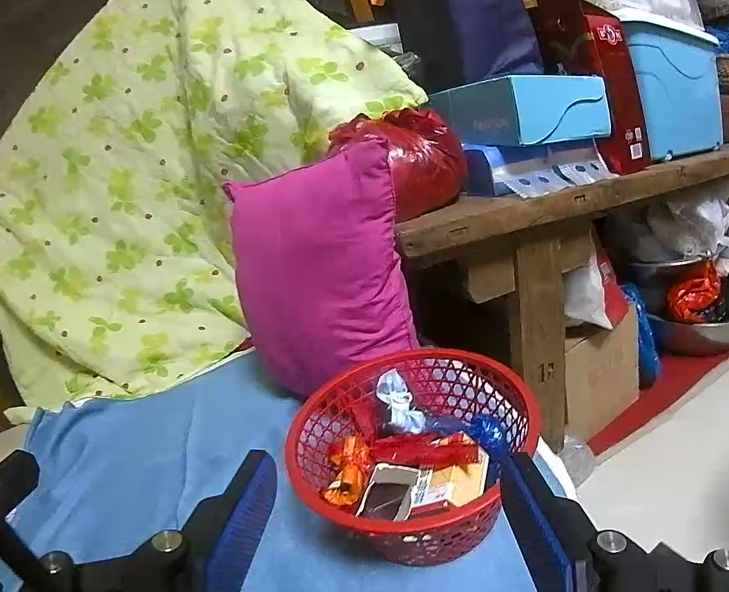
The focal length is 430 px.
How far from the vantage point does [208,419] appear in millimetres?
736

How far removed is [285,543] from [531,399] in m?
0.320

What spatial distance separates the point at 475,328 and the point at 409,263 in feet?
1.364

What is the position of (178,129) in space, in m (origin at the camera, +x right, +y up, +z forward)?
(-0.550, 0.505, 1.104)

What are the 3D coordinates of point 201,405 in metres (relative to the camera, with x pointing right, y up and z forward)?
(-0.337, -0.217, 0.801)

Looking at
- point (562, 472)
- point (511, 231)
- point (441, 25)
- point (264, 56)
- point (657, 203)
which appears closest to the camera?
point (562, 472)

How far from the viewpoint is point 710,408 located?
840 mm

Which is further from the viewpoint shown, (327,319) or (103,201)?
(103,201)

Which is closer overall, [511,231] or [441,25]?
[511,231]

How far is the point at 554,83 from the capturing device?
0.554 metres

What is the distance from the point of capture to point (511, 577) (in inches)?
13.31

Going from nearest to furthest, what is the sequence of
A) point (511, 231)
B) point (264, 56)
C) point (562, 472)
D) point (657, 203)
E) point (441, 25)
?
point (562, 472)
point (511, 231)
point (441, 25)
point (264, 56)
point (657, 203)

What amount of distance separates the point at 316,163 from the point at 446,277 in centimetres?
27.6

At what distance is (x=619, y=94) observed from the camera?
60.7 centimetres

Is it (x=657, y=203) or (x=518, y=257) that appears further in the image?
(x=657, y=203)

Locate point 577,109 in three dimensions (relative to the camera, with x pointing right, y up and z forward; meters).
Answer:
(0.340, 0.316, 0.582)

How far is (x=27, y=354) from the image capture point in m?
1.044

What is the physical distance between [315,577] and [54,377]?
1.162 metres

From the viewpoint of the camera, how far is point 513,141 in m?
0.579

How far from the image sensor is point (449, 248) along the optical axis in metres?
0.594

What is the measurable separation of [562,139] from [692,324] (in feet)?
2.584

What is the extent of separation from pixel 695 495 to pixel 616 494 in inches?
7.80

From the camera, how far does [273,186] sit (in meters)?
0.601
